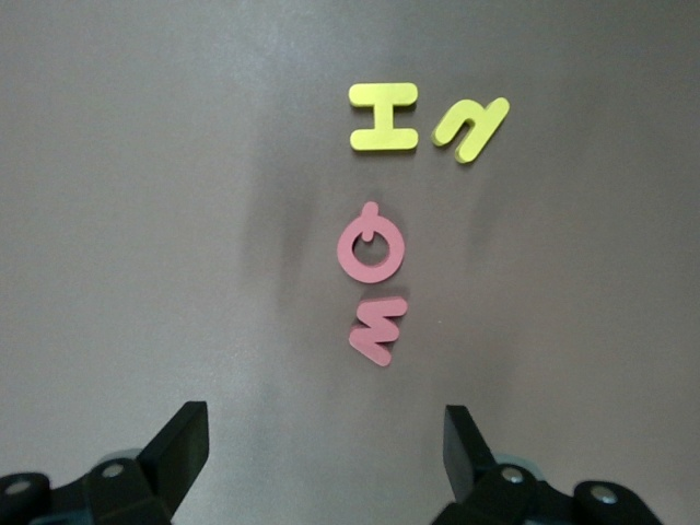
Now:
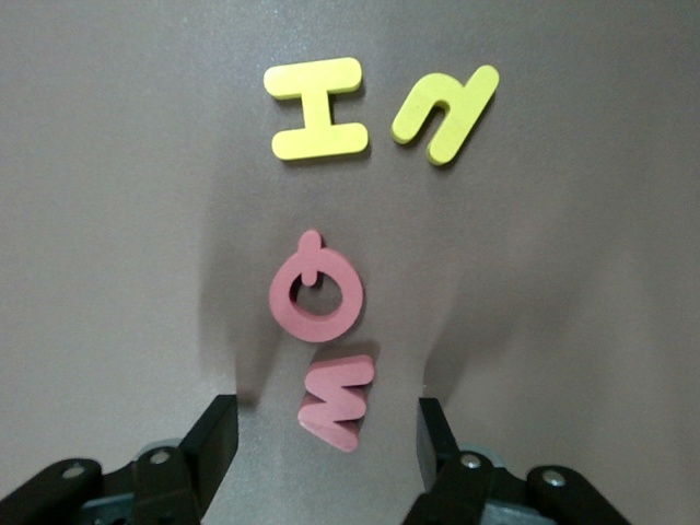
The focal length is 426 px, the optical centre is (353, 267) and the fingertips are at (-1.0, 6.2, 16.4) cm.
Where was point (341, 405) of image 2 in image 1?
[381, 331]
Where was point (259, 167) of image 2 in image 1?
[337, 154]
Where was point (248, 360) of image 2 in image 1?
[315, 293]
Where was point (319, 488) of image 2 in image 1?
[359, 394]
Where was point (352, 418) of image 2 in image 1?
[388, 340]
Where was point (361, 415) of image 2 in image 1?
[395, 338]
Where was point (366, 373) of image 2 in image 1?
[402, 308]
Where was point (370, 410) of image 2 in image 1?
[400, 336]
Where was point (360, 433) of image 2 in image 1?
[393, 351]
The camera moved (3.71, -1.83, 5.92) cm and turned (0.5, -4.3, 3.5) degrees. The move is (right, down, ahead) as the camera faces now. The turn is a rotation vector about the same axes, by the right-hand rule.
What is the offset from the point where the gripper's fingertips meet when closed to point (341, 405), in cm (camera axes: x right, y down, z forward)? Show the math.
Match in image 1: (381, 331)
Lens distortion: small
Without the rotation = (381, 331) rotated by (-0.5, 4.3, -3.5) degrees = (417, 333)
Shift in x = 417 - 341 = 76 px
Pixels from centre = 417 - 353 = 64 px
Depth = (focal length · move right - pixels from centre · move ahead) / shift = (426 · 3.71 - 64 · 5.92) / 76 = (1580.46 - 378.88) / 76 = 1201.58 / 76 = 15.8 cm
Right of the camera = (x - centre x) · depth / focal length = (341 - 353) · 15.8 / 426 = -0.4 cm
Down from the camera = (y - centre y) · depth / focal length = (405 - 267) · 15.8 / 426 = 5.1 cm
From the fingertips = (right, down, depth) - fingertips = (-0.4, 5.1, 15.8) - (-1.0, 6.2, 16.4) = (0.6, -1.1, -0.6) cm
Would closing now pinch that exact spot? maybe
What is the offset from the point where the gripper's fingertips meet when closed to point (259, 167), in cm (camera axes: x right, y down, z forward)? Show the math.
Match in image 1: (337, 154)
Lens distortion: small
Without the rotation = (337, 154) rotated by (-0.5, 4.3, -3.5) degrees = (362, 158)
Shift in x = 362 - 259 = 103 px
Pixels from centre = 362 - 353 = 9 px
Depth = (focal length · move right - pixels from centre · move ahead) / shift = (426 · 3.71 - 9 · 5.92) / 103 = (1580.46 - 53.28) / 103 = 1527.18 / 103 = 14.8 cm
Right of the camera = (x - centre x) · depth / focal length = (259 - 353) · 14.8 / 426 = -3.3 cm
Down from the camera = (y - centre y) · depth / focal length = (167 - 267) · 14.8 / 426 = -3.5 cm
From the fingertips = (right, down, depth) - fingertips = (-3.3, -3.5, 14.8) - (-1.0, 6.2, 16.4) = (-2.3, -9.7, -1.6) cm
Would closing now pinch that exact spot? no
